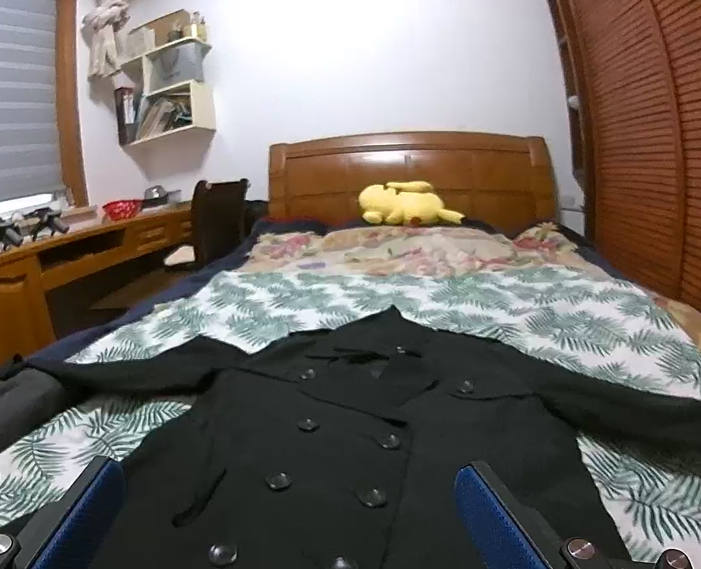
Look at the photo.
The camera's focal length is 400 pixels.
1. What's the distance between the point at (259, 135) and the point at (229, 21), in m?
0.795 m or so.
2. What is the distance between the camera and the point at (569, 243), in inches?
Roughly 58.3 in from the viewpoint.
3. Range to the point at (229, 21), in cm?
194.0 cm from the camera.
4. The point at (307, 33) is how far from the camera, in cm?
The camera is 191.2 cm from the point at (307, 33).
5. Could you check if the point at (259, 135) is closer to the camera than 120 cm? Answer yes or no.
no
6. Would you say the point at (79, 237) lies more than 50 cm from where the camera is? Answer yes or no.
yes
